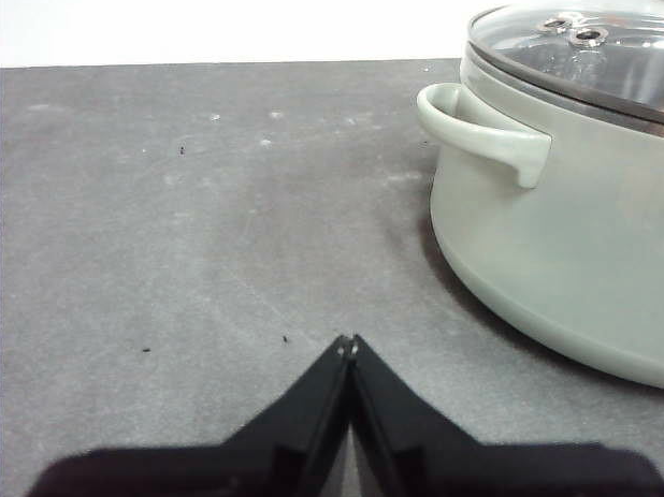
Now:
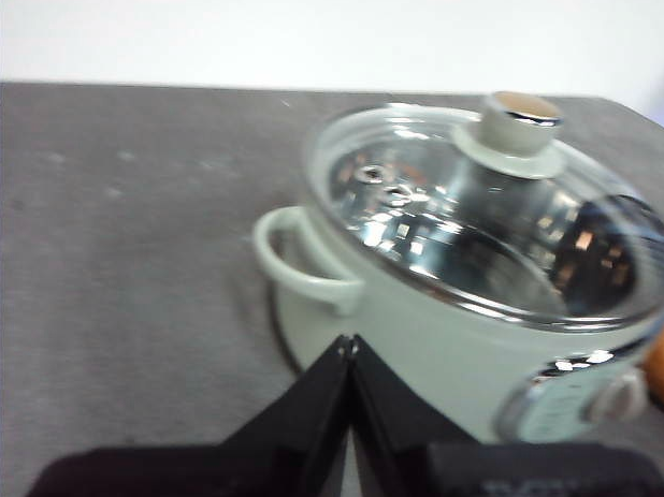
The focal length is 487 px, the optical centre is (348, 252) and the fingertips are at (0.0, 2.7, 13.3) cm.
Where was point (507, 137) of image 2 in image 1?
out of view
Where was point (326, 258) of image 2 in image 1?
[501, 118]
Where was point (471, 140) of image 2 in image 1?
out of view
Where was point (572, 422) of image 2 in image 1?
out of view
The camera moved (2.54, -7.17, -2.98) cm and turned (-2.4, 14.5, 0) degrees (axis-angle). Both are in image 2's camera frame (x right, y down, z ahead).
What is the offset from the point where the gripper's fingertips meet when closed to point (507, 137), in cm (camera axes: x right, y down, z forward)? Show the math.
In image 1: out of view, so can't triangulate
Depth by eye ~ 27.0 cm
Right of the camera = (x - centre x) * depth / focal length = (507 - 348) * 27.0 / 487 = 8.8 cm
Down from the camera = (y - centre y) * depth / focal length = (137 - 252) * 27.0 / 487 = -6.4 cm
From the fingertips = (right, down, depth) - fingertips = (8.8, -6.4, 27.0) - (0.0, 2.7, 13.3) = (8.8, -9.1, 13.7) cm
Between the fingers? no
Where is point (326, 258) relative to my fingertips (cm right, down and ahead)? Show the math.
In image 1: (501, 118)
Lens distortion: small
Without the rotation = (501, 118) rotated by (2.4, -14.5, 0) degrees = (374, 102)
Disparity in y = 102 - 258 = -156 px
Pixels from centre = 102 - 252 = -150 px
Depth = (focal length * move down - pixels from centre * move ahead) / disparity = (487 * (-7.17) - (-150) * (-2.98)) / (-156) = (-3491.79 - 447) / (-156) = -3938.79 / (-156) = 25.2 cm
Right of the camera = (x - centre x) * depth / focal length = (326 - 348) * 25.2 / 487 = -1.1 cm
Down from the camera = (y - centre y) * depth / focal length = (258 - 252) * 25.2 / 487 = 0.3 cm
From the fingertips = (right, down, depth) - fingertips = (-1.1, 0.3, 25.2) - (0.0, 2.7, 13.3) = (-1.1, -2.4, 11.9) cm
Between the fingers? no
